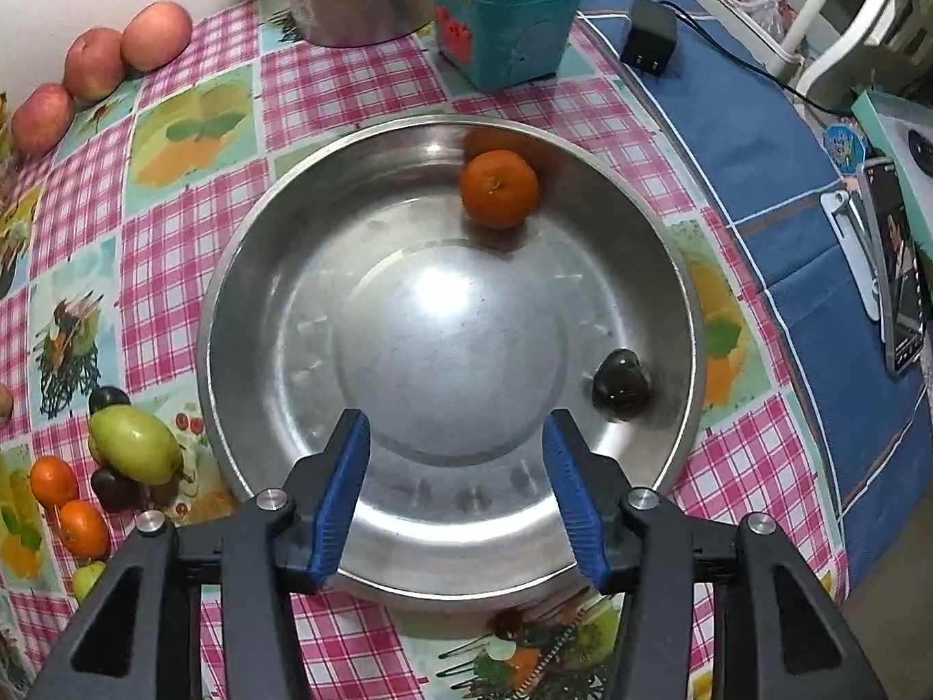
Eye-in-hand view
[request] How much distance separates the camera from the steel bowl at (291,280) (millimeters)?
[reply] It's roughly 208 millimeters from the lens.
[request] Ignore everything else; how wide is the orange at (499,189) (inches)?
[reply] Probably around 1.6 inches.
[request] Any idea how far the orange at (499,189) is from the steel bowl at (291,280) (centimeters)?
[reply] Close to 11.5 centimeters.
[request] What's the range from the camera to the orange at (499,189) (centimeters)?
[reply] I'd say 19.4 centimeters.
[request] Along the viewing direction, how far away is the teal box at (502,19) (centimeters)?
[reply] The camera is 19.3 centimeters from the teal box at (502,19).
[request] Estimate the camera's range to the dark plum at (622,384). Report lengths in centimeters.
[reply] It's roughly 17.9 centimeters from the lens.
